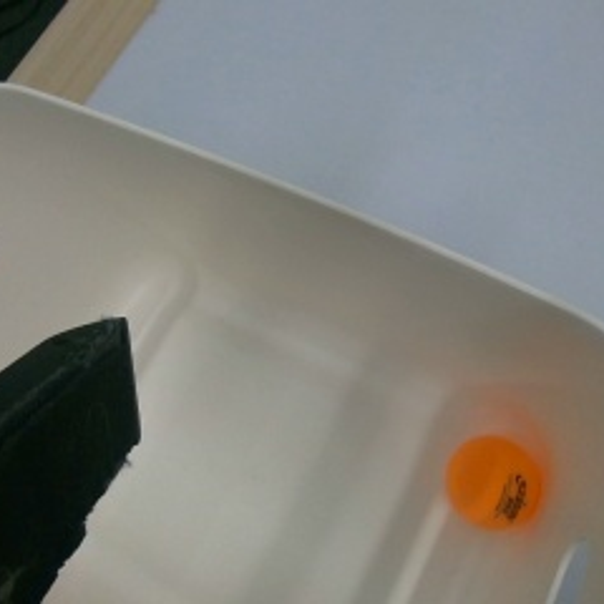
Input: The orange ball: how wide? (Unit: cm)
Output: Something like 4.4 cm.
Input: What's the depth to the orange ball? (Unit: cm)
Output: Approximately 25.5 cm.
